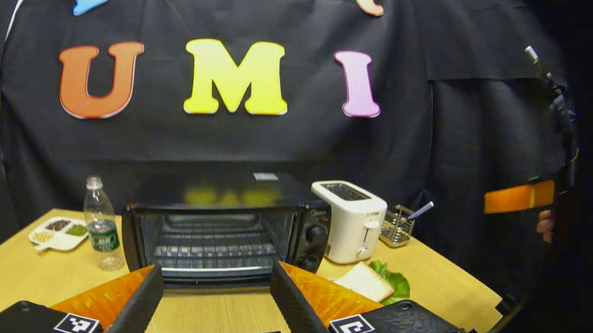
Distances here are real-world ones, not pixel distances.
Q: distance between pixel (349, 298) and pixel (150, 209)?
29.3 cm
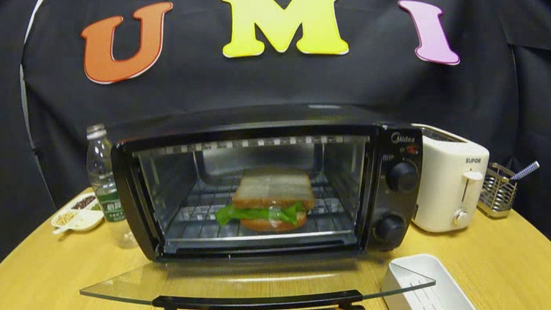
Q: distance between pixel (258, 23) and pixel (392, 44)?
37.2 cm
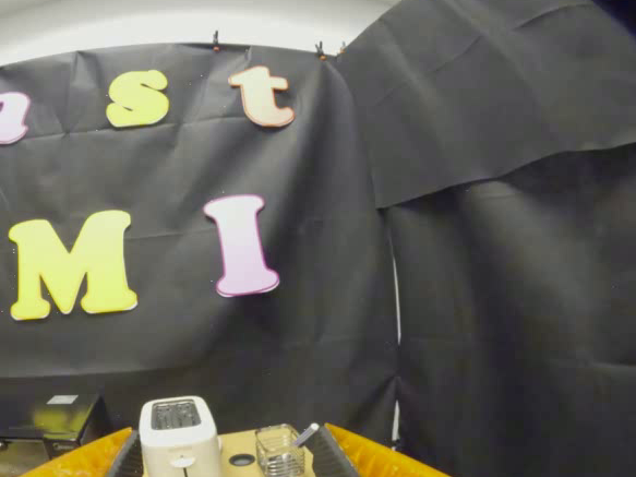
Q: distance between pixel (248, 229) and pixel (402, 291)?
49.9 cm
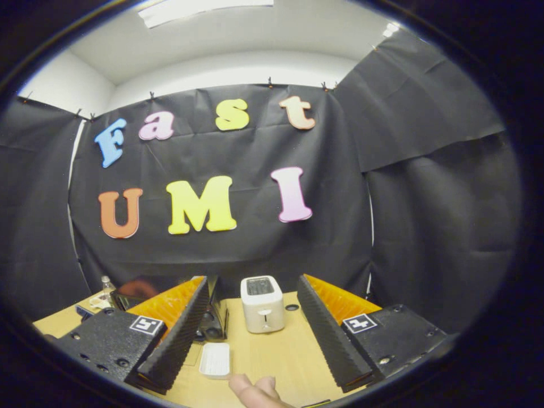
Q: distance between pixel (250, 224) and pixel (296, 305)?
49.7 cm
